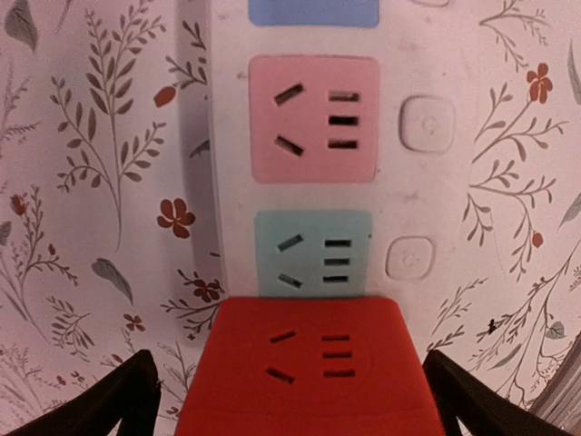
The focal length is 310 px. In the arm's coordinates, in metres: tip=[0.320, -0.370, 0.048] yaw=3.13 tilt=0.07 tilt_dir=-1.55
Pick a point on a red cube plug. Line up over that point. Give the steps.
Red cube plug: at (309, 369)
Spot straight below the gripper: (289, 298)
Offset right in the image: about 0.005 m
Offset up in the image: about 0.022 m, ignoring height (the point only appears below the landing spot because of the viewpoint)
Image right, in the arm's axes = (cos(yaw), sin(yaw)) = (cos(3.13), sin(3.13)) = (-1.000, 0.012)
Image up, in the arm's axes = (-sin(yaw), cos(yaw)) = (-0.012, -1.000)
Move = offset right * image right + offset up * image up = 0.005 * (-1.000, 0.012) + 0.022 * (-0.012, -1.000) = (-0.005, -0.022) m
Target = tip + move = (0.320, -0.370) + (-0.005, -0.022) = (0.315, -0.392) m
Distance to move = sqrt((-0.005)^2 + (-0.022)^2) = 0.023 m
Lined up before the move (within 0.02 m)? 0.023 >= 0.02, so no
